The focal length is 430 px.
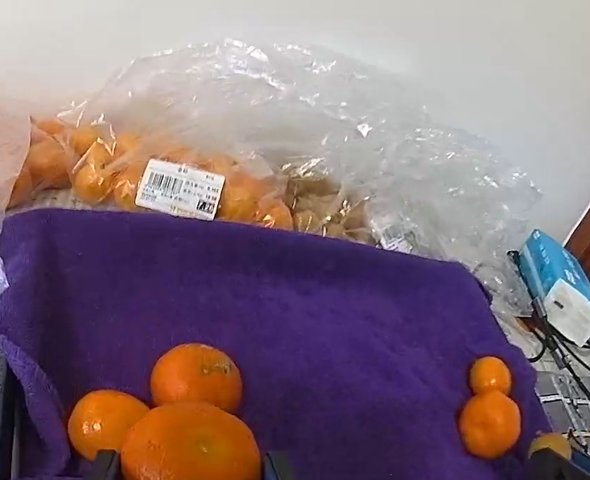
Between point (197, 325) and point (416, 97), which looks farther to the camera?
point (416, 97)

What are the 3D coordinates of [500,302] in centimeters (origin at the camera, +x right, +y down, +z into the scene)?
(21.5, 5.0, 41.1)

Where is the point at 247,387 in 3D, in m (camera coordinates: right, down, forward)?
(-0.023, 0.075, 0.210)

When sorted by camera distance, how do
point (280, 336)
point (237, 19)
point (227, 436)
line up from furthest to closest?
point (237, 19), point (280, 336), point (227, 436)

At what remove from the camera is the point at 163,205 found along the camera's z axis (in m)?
0.29

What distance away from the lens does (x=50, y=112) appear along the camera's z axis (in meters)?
0.30

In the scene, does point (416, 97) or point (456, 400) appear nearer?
point (456, 400)

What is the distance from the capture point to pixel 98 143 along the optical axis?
0.29m

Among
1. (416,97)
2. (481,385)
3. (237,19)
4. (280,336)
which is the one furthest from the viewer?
(416,97)

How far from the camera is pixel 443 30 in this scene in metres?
0.39

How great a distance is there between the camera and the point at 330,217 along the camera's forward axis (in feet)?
1.12

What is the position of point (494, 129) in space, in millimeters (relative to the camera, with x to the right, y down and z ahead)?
(242, -143, 474)

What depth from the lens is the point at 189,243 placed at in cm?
25.1

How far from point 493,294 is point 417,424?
0.23 metres

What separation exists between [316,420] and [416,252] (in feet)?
0.62

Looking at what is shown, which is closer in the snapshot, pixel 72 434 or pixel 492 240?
pixel 72 434

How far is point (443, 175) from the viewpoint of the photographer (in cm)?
39.9

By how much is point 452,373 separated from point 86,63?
37.6 cm

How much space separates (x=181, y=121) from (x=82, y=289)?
0.16m

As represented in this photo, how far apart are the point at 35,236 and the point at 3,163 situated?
0.07 metres

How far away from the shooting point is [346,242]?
303 millimetres

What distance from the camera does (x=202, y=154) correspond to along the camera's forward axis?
323mm

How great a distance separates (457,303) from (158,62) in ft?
0.96
